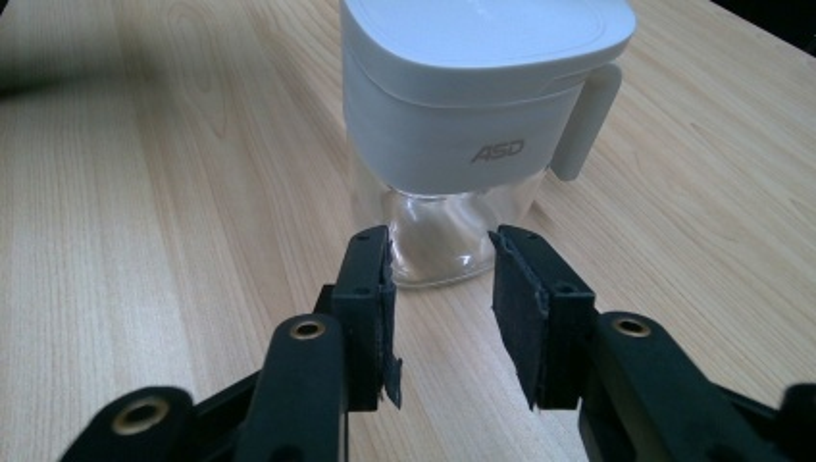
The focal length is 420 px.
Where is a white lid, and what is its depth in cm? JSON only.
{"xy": [460, 52], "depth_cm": 10.8}
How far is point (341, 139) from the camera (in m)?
0.251
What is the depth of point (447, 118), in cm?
11.7
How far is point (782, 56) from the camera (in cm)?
34.9
